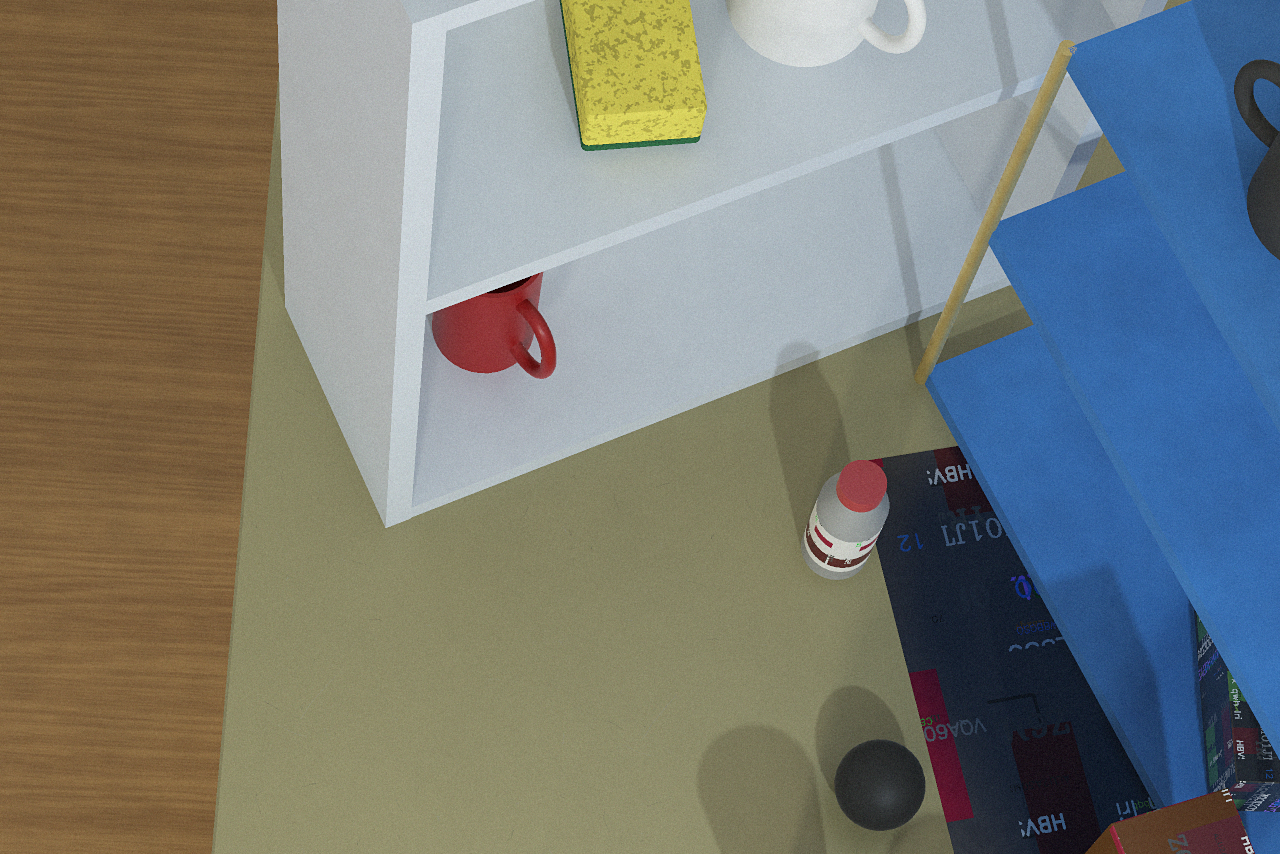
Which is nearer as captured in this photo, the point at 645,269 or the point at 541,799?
the point at 541,799

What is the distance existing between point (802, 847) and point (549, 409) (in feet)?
1.077

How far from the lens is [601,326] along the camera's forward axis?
2.002 meters

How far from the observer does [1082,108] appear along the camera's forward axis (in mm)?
1853

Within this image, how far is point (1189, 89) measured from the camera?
162.7 centimetres

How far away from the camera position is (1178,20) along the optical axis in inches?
64.71

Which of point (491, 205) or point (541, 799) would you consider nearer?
point (491, 205)

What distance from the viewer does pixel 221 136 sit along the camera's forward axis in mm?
3110

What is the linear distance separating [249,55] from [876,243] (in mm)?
1269

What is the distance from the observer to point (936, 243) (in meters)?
2.050

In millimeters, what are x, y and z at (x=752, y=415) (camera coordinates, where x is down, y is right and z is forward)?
(-8, 75, 2006)

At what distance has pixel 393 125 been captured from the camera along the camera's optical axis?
1489 millimetres

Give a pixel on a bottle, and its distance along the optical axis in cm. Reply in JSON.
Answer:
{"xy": [846, 521], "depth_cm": 188.6}

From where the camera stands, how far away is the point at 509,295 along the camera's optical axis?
1878mm

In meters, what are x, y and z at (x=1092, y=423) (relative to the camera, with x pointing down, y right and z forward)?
(-0.002, 0.267, 1.789)

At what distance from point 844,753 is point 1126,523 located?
24.6 cm

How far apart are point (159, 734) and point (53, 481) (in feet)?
0.916

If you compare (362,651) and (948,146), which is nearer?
(362,651)
